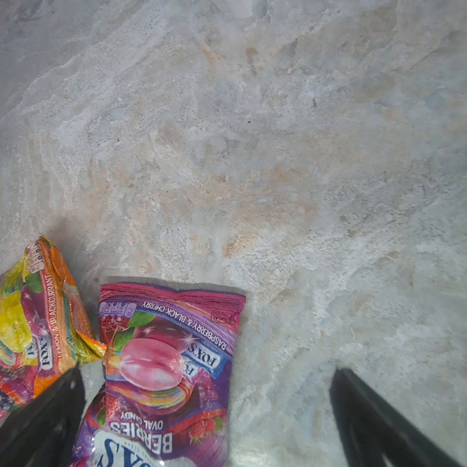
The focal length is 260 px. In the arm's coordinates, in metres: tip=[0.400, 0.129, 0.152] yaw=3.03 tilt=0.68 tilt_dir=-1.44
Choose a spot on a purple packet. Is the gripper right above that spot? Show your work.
Purple packet: at (171, 343)
Going straight down, the gripper lands at: (235, 329)
Offset right in the image ~ -0.048 m
Offset up in the image ~ -0.008 m
Image right, in the arm's axes = (cos(yaw), sin(yaw)) = (cos(3.03), sin(3.03)) = (-0.994, 0.111)
Image up, in the arm's axes = (-sin(yaw), cos(yaw)) = (-0.111, -0.994)
Move = offset right * image right + offset up * image up = -0.048 * (-0.994, 0.111) + (-0.008) * (-0.111, -0.994) = (0.049, 0.003) m
New position = tip + move = (0.400, 0.129) + (0.049, 0.003) = (0.449, 0.132) m
Distance to move = sqrt(0.049**2 + 0.003**2) = 0.049 m
Lined up (within 0.02 m)? 0.049 >= 0.02, so no
